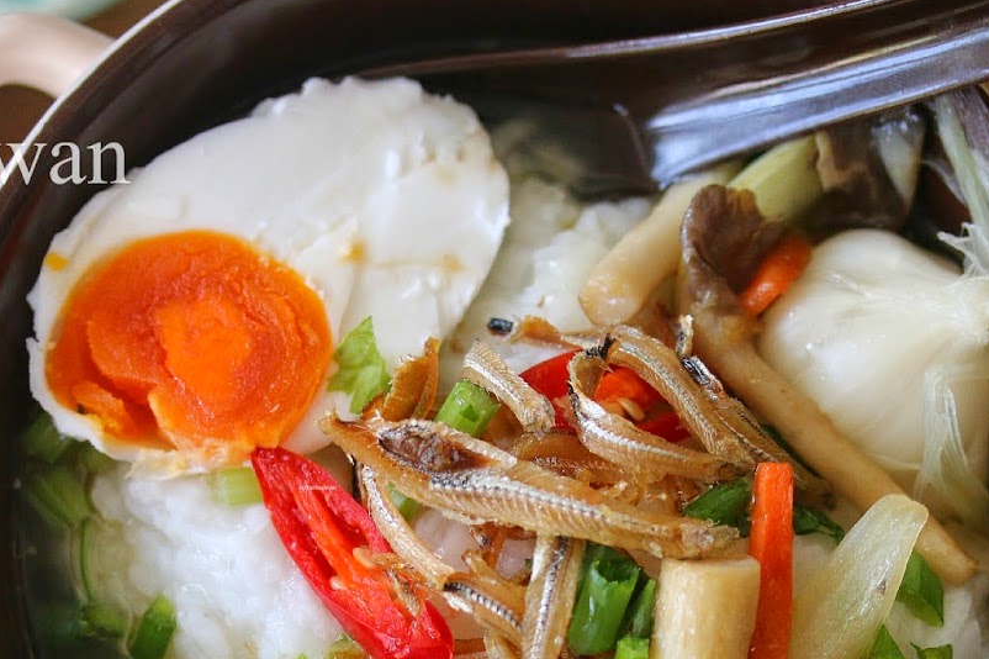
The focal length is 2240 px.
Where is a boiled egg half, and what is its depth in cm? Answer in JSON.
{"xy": [264, 273], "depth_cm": 27.0}
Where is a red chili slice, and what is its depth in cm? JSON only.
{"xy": [349, 569], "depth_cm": 25.9}
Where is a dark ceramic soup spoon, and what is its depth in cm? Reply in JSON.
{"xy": [782, 67], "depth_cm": 26.7}
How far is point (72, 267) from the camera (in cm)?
26.4
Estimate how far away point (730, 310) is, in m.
0.268
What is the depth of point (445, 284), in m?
0.275
